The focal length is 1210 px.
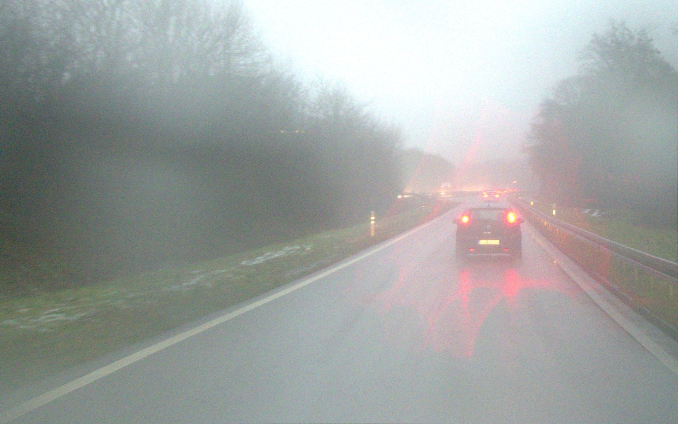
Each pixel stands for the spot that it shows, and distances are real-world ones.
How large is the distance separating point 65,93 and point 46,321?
46.0ft

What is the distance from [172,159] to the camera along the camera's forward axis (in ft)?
125

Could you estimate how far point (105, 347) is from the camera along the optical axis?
507 inches

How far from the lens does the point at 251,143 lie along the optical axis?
46.4 m

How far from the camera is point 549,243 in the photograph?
2948 cm

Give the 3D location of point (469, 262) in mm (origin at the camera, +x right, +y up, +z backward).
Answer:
(3234, -1330, -29556)

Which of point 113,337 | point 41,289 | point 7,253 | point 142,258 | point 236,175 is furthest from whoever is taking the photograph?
point 236,175

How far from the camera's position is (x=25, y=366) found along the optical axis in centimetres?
1127

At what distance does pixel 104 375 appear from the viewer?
35.5 ft

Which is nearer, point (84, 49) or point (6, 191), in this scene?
point (6, 191)

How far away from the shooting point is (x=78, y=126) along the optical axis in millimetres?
30721

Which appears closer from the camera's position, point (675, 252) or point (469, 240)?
point (675, 252)

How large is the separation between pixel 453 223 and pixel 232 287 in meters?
8.26

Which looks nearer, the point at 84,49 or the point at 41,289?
the point at 41,289

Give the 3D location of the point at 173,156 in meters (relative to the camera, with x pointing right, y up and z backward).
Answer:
(-5.14, 1.61, -38.04)

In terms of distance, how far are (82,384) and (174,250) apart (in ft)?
86.0

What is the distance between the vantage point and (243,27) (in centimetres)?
4552

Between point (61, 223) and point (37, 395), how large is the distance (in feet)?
68.5

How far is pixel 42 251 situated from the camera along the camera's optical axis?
2877 centimetres

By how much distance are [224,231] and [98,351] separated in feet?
107

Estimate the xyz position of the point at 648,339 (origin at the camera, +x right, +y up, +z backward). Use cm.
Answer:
(362, -152, -1404)

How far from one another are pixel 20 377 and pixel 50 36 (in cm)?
1942

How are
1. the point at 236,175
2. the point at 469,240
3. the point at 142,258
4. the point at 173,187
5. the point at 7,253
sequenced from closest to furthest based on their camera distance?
the point at 7,253 < the point at 469,240 < the point at 142,258 < the point at 173,187 < the point at 236,175
